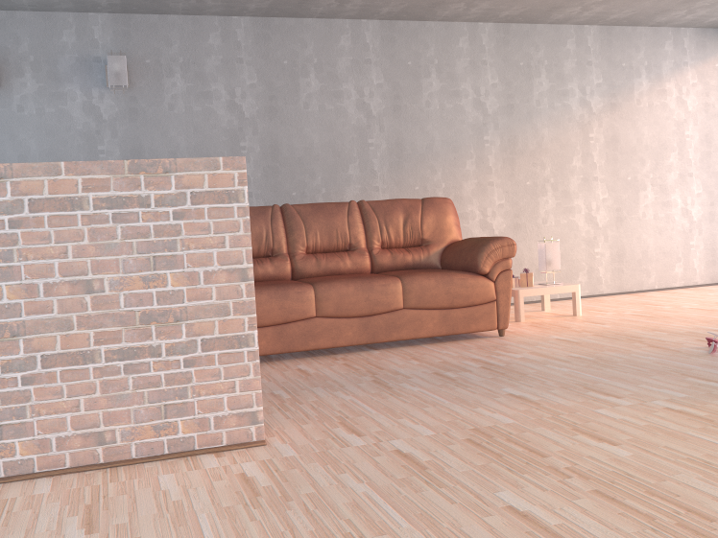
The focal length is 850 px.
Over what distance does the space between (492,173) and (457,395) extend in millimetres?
3911

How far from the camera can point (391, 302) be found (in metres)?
5.27

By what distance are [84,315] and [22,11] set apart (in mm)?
4146

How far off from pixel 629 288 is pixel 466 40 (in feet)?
8.92

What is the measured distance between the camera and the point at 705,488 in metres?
2.30

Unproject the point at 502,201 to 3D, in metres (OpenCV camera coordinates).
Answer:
(1.26, -0.59, 7.39)

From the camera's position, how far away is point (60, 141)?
6370 mm

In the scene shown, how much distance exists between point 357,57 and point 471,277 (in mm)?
2481

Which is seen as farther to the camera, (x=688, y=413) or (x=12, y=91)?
(x=12, y=91)

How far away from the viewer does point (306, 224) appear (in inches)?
231

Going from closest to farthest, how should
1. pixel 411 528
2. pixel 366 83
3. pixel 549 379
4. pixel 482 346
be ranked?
pixel 411 528 < pixel 549 379 < pixel 482 346 < pixel 366 83

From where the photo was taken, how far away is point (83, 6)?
6.21 m

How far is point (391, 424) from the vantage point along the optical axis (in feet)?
10.9

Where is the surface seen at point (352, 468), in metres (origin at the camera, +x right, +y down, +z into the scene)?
(-0.02, 0.65, 2.76)

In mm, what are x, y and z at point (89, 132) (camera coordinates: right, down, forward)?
(-1987, -1010, 6421)

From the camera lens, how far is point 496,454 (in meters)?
2.80

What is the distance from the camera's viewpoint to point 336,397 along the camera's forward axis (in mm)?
3932

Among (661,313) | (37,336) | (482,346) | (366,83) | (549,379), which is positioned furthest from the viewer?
(366,83)

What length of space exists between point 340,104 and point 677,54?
3.35 metres

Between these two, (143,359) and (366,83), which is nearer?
(143,359)

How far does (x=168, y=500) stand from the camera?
8.47ft

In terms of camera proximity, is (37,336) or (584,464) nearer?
(584,464)

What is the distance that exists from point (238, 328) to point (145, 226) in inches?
19.1
